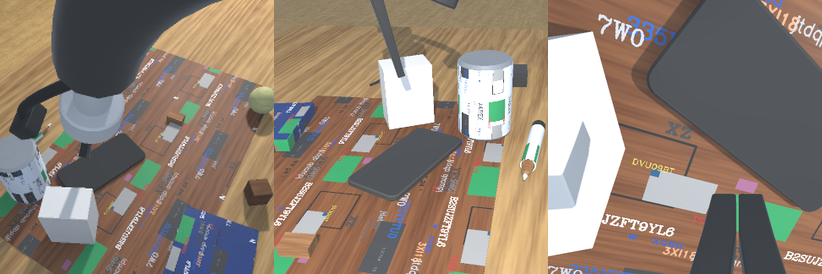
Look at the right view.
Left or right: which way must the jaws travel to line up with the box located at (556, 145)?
My answer: left.
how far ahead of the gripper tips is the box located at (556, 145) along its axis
About 0.006 meters.
